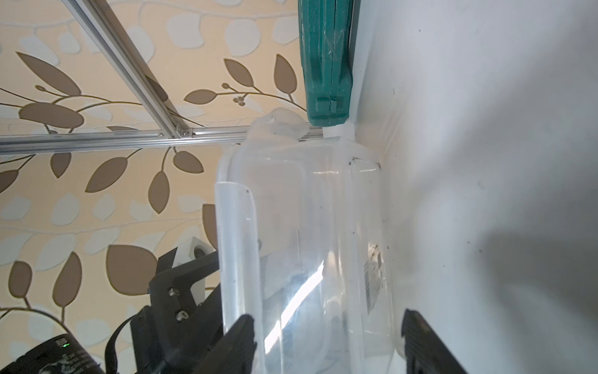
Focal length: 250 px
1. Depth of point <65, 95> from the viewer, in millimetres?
Depth: 627 mm.
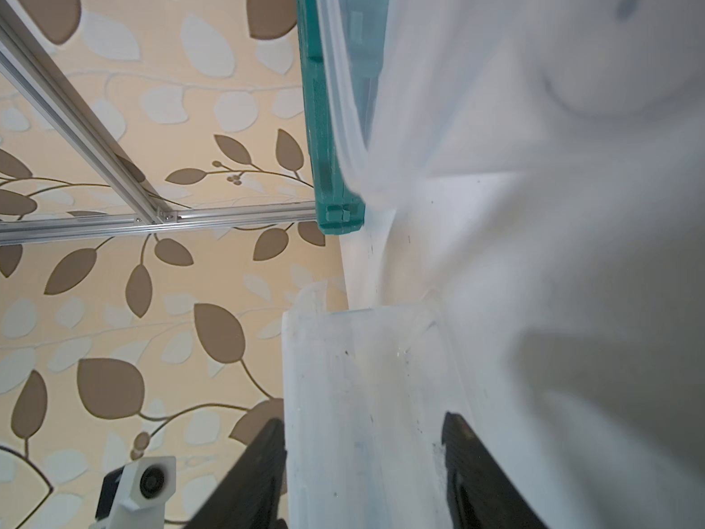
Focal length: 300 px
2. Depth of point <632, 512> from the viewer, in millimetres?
Depth: 68 mm.
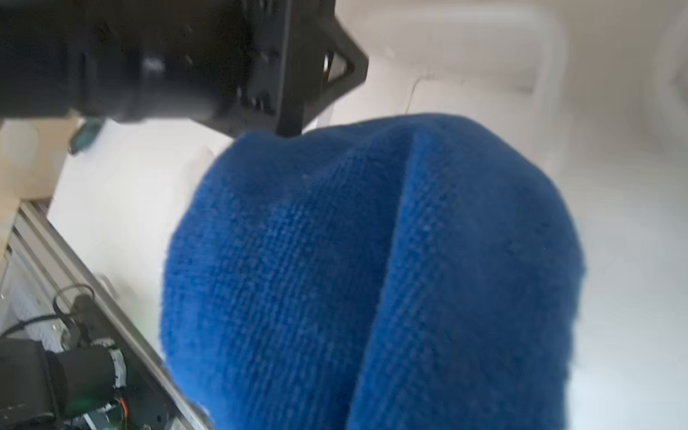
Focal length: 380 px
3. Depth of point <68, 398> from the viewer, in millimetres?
Depth: 336 mm.
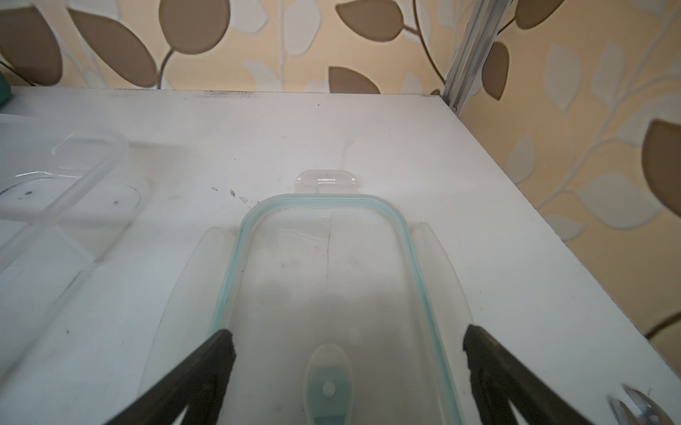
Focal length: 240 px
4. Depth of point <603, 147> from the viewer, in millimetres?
Depth: 231 mm.
